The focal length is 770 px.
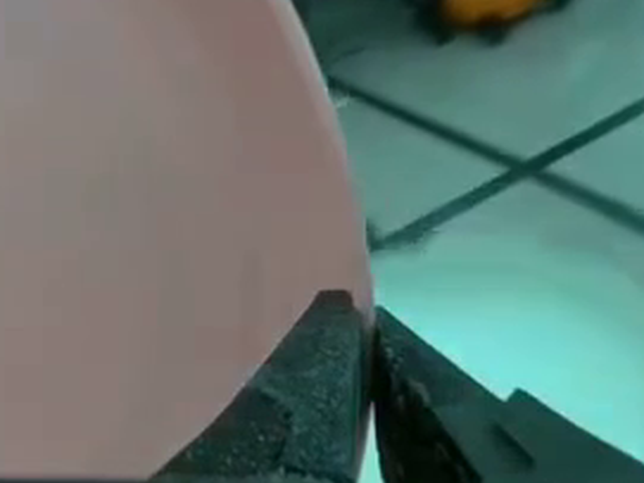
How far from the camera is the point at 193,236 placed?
130 millimetres

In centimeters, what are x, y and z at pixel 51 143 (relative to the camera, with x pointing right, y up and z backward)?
(-4.8, 1.7, -13.3)

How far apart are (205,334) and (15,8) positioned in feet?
0.211

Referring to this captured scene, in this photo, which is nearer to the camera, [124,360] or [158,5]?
[158,5]

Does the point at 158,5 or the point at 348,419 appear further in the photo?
the point at 158,5

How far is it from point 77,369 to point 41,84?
0.174 feet

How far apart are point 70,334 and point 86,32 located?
0.183ft

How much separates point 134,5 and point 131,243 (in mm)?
42

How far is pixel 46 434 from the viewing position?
0.145 metres

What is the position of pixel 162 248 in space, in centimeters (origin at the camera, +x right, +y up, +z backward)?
(-2.8, -0.1, -13.4)

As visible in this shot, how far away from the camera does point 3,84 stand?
5.14 inches

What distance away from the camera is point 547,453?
0.065m

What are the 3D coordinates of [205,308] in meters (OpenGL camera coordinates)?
(-0.020, -0.011, -0.133)

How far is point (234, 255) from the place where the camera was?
12.8 centimetres

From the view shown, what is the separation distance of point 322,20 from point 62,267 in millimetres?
3037

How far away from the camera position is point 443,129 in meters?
2.249

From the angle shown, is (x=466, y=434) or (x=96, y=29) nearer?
(x=466, y=434)

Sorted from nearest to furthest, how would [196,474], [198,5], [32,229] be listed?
[196,474], [198,5], [32,229]

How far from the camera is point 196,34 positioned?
0.116 metres

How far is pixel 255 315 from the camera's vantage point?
0.129 m

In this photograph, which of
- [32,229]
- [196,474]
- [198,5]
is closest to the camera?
[196,474]

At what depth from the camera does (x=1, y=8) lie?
0.125m

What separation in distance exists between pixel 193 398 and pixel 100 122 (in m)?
0.051
